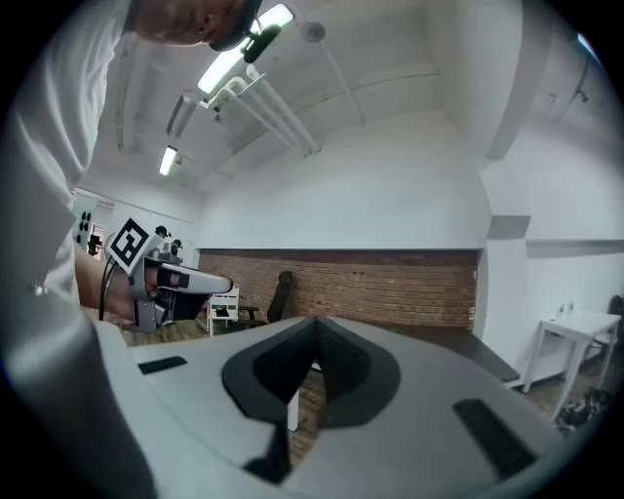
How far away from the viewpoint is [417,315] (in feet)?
3.47

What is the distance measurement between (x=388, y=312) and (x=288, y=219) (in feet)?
4.97

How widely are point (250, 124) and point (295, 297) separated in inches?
102.47

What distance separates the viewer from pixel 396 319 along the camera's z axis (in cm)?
114.1

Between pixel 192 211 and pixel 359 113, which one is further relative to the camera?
pixel 192 211

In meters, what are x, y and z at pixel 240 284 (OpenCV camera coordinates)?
(-1.288, 0.681, 2.305)

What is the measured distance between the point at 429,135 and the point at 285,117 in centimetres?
169.6

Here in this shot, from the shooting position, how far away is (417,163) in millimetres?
1159

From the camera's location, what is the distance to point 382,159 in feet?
4.43

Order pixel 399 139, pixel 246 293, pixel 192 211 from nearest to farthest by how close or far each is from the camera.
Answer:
pixel 399 139
pixel 246 293
pixel 192 211

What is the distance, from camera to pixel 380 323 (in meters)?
1.17

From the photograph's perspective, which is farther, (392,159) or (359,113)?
(359,113)

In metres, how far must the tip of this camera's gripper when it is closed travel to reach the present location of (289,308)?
1.81

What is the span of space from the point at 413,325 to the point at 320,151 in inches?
88.95

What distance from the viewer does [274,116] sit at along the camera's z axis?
1358 mm

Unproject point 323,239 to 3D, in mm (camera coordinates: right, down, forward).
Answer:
(76, -52, 1527)

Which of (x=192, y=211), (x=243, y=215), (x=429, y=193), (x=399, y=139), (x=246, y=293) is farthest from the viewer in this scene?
(x=192, y=211)

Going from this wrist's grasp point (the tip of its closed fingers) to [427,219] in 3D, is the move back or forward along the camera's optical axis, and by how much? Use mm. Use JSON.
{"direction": "forward", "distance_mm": 952}

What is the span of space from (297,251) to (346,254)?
633 mm

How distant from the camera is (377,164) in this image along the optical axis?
4.496 feet

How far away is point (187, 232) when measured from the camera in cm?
334.1

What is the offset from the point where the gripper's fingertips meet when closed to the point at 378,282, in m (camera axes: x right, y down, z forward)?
(0.596, 0.303, 1.191)

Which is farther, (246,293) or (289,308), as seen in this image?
(246,293)

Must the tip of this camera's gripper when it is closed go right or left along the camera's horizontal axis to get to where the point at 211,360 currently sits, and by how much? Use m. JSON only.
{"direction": "left", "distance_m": 0.036}

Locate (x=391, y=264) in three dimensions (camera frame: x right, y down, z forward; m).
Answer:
(0.699, 0.189, 1.272)

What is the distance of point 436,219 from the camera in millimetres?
1021

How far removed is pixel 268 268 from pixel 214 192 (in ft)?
10.59
